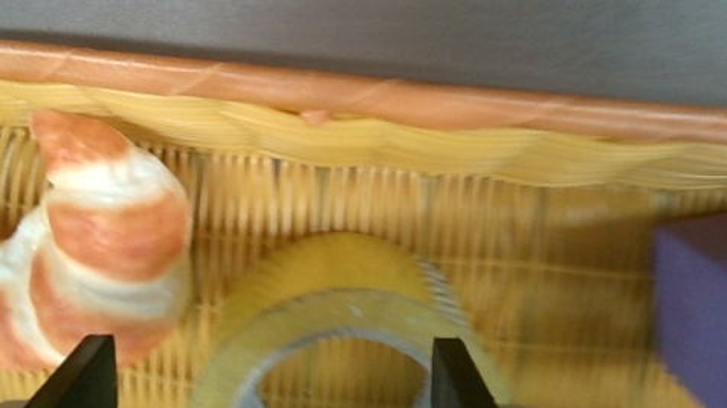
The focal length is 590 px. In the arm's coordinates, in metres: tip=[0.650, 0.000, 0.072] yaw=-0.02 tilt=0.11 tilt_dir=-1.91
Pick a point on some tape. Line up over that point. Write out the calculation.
Tape: at (321, 292)
Where the gripper would land: (280, 333)
Error right in the image ≈ 0.013 m
Error up in the image ≈ 0.014 m
Image right, in the arm's axes = (cos(yaw), sin(yaw)) = (cos(-0.02), sin(-0.02)) = (1.000, -0.020)
Image up, in the arm's axes = (-sin(yaw), cos(yaw)) = (0.020, 1.000)
Move = error right × image right + error up × image up = 0.013 × (1.000, -0.020) + 0.014 × (0.020, 1.000) = (0.013, 0.014) m
Goal = tip + move = (0.650, 0.000) + (0.013, 0.014) = (0.663, 0.014) m
Distance to move = √(0.013² + 0.014²) = 0.019 m
Lined up already (within 0.02 m)? 0.019 < 0.02, so yes
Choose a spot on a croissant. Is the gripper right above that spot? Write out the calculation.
Croissant: at (69, 255)
Where the gripper would land: (280, 333)
Error right in the image ≈ -0.067 m
Error up in the image ≈ 0.027 m
Image right, in the arm's axes = (cos(yaw), sin(yaw)) = (cos(-0.02), sin(-0.02)) = (1.000, -0.020)
Image up, in the arm's axes = (-sin(yaw), cos(yaw)) = (0.020, 1.000)
Move = error right × image right + error up × image up = -0.067 × (1.000, -0.020) + 0.027 × (0.020, 1.000) = (-0.066, 0.028) m
Goal = tip + move = (0.650, 0.000) + (-0.066, 0.028) = (0.584, 0.028) m
Distance to move = √((-0.066)² + 0.028²) = 0.072 m
Lined up (within 0.02 m)? 0.072 ≥ 0.02, so no
